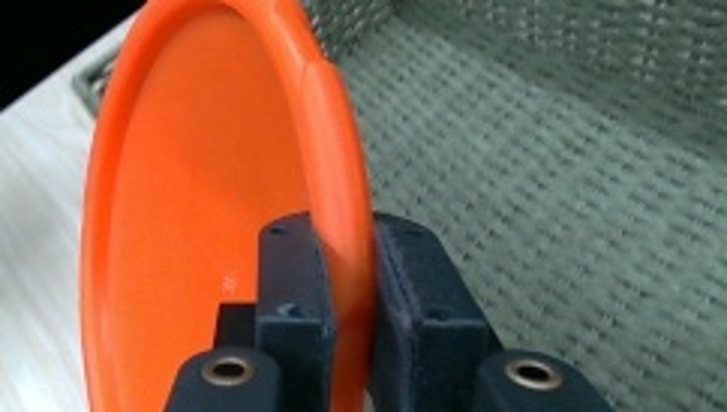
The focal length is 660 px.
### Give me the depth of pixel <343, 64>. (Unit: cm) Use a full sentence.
From where the picture was taken, pixel <343, 64> is about 48.2 cm away.

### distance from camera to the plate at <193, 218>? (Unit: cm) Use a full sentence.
From the lens, the plate at <193, 218> is about 19.0 cm away.

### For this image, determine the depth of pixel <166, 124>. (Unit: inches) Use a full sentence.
Pixel <166, 124> appears at a camera distance of 7.6 in.

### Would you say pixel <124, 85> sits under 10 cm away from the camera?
no

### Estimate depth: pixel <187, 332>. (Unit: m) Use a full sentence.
The camera is separated from pixel <187, 332> by 0.192 m.

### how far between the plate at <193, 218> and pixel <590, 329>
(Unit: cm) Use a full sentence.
The direct distance between the plate at <193, 218> and pixel <590, 329> works out to 21.8 cm.

